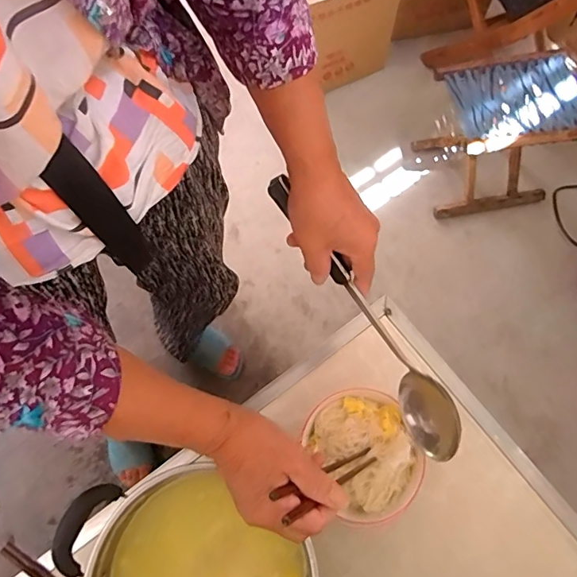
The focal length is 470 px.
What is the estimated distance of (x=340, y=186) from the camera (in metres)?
0.396

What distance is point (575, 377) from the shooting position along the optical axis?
1.179 m

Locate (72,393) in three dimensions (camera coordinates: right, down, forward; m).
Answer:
(-0.135, 0.066, 0.298)

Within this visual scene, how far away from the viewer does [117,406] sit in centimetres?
31.8

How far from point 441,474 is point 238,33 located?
571 millimetres

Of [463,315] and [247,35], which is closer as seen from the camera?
[247,35]

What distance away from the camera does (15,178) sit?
260 millimetres

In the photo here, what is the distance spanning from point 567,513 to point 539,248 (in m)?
0.856

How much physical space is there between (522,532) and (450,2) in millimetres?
1528

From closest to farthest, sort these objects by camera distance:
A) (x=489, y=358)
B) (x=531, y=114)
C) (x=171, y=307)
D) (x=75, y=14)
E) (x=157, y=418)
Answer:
(x=75, y=14) → (x=157, y=418) → (x=171, y=307) → (x=531, y=114) → (x=489, y=358)

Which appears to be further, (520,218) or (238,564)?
(520,218)

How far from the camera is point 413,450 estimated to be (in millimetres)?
560

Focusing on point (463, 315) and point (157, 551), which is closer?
point (157, 551)

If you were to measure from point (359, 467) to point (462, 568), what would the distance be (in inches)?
8.68

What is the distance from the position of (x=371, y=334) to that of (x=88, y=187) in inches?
17.96

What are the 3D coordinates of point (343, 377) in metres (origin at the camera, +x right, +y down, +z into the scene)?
(0.079, 0.126, 0.670)

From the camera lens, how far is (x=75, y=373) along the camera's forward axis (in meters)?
0.301

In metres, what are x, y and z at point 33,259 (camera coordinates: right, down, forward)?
(-0.198, -0.023, 0.368)

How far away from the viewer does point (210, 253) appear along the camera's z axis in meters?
0.617

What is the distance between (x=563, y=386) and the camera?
117.1 cm

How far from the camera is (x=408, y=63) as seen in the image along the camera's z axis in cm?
149.2

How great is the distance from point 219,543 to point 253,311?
739 millimetres

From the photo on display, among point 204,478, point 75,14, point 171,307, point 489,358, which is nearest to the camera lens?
point 75,14
